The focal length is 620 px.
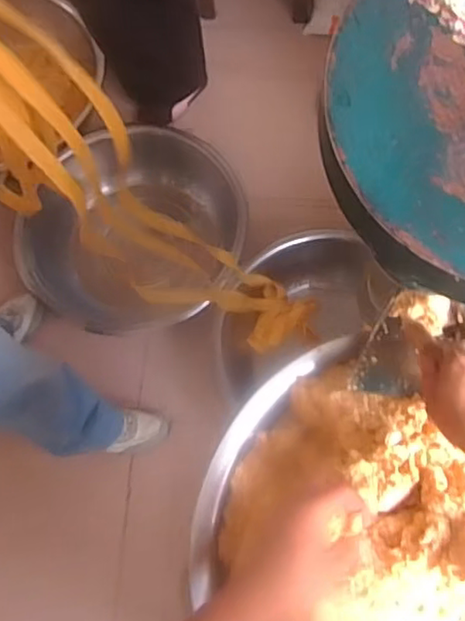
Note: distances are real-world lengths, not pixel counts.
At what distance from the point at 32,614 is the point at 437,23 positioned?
1537 millimetres

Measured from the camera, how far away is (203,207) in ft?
5.75

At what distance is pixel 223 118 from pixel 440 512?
4.929 feet

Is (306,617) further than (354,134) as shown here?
Yes

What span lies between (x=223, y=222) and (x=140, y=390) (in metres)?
0.49

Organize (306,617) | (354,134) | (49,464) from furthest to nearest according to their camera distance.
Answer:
(49,464) > (306,617) > (354,134)

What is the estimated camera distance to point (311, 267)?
1.65 metres

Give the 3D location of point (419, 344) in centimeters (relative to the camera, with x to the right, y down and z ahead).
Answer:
(19.9, 3.4, 62.8)

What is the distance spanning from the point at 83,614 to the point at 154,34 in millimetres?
1382

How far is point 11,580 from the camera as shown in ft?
5.05

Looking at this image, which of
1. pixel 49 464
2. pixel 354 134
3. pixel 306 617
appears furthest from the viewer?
pixel 49 464

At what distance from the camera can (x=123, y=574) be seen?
1494 millimetres

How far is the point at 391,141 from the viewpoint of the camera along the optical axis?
41.1 centimetres

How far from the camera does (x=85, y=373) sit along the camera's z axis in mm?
1662

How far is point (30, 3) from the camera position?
161.1 cm

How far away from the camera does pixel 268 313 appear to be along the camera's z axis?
5.234 ft

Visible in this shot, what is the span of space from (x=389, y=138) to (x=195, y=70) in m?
1.44

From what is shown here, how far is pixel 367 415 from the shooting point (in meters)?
0.62

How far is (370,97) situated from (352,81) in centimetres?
1.7

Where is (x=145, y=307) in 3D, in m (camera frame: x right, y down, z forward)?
(-0.206, -0.013, 1.577)

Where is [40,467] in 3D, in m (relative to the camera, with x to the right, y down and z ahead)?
(-0.457, 0.378, 1.595)
